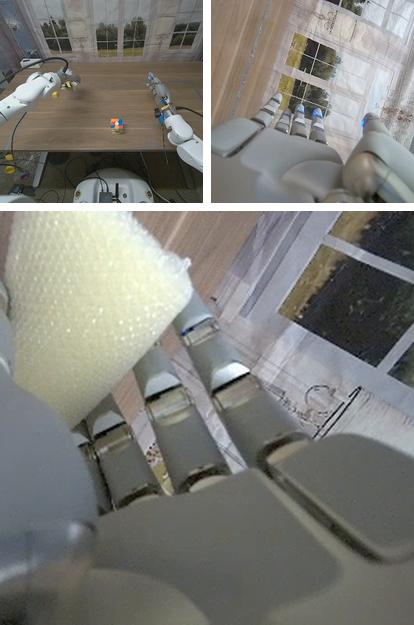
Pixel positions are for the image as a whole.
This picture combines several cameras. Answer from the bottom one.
Estimate the camera's range to the spot at pixel (404,308). I need it in millimeters. -> 472
Next, the distance between the spot at pixel (221,298) and the spot at pixel (265,361). I need it in millimeters. -> 100
How far away does the spot at pixel (278,283) sit from the point where this was shot (millimeters)? -> 514
Check: the spot at pixel (336,371) nearer than 280 millimeters to camera? (yes/no) -> no
Would the spot at pixel (338,326) be more than 200 millimeters from the camera in this shot? (yes/no) -> yes
How far away from the viewer does the spot at pixel (265,361) sit (millimeters)? -> 512
What's the distance from my viewpoint to the spot at pixel (310,391) (millimeters)? -> 498
